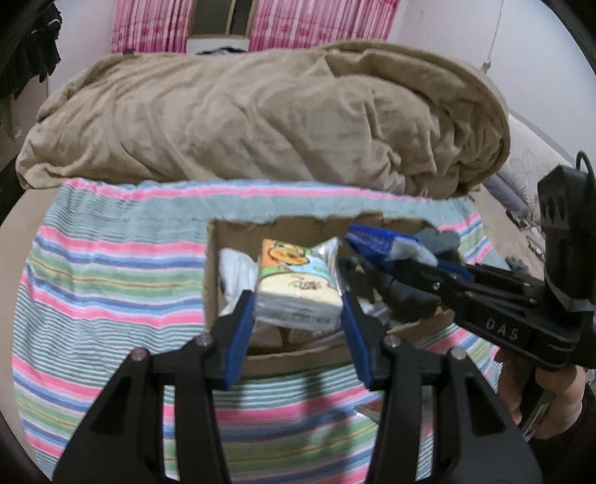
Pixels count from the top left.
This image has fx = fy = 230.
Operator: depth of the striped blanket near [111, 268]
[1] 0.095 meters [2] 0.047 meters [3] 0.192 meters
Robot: [3] 0.192 meters
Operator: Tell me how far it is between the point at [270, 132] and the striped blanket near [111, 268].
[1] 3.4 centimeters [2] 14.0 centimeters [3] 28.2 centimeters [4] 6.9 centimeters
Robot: [3] 28.2 centimeters
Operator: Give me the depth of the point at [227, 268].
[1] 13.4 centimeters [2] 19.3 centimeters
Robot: [2] 19.3 centimeters
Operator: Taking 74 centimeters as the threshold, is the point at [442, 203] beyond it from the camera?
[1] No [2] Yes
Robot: [1] No
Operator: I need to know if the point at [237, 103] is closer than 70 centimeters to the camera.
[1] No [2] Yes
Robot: [2] Yes
